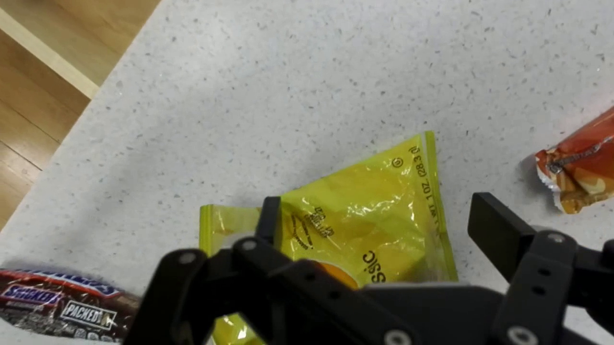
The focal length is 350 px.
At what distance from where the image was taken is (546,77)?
0.202m

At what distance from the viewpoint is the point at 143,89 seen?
0.671 ft

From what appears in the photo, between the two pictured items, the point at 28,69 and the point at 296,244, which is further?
the point at 28,69

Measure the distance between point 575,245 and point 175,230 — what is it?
0.211 m

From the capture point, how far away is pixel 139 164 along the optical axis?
218 mm

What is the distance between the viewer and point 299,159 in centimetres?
21.7

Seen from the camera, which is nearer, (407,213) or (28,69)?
(407,213)

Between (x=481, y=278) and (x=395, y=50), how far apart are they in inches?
6.50

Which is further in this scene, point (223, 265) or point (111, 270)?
point (111, 270)

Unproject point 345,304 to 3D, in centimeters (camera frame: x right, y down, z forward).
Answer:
(0.8, 3.1, 8.1)

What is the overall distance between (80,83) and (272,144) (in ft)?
0.632

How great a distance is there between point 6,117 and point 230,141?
4.325 ft

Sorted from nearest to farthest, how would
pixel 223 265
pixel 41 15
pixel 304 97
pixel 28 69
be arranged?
pixel 223 265 → pixel 304 97 → pixel 41 15 → pixel 28 69

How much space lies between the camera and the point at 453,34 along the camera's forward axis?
196mm

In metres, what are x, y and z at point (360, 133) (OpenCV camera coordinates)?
(0.031, -0.024, 0.213)

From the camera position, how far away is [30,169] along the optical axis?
119.1 centimetres

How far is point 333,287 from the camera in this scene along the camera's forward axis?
3.49 inches

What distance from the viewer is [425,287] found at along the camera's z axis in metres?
0.097

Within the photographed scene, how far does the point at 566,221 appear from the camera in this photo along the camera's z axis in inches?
9.05

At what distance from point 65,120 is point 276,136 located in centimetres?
120.9

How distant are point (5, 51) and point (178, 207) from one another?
125.3cm

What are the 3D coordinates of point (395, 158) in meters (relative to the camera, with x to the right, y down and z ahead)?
(0.051, -0.008, 0.210)

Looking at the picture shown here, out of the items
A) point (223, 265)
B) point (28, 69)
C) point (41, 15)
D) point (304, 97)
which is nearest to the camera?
point (223, 265)
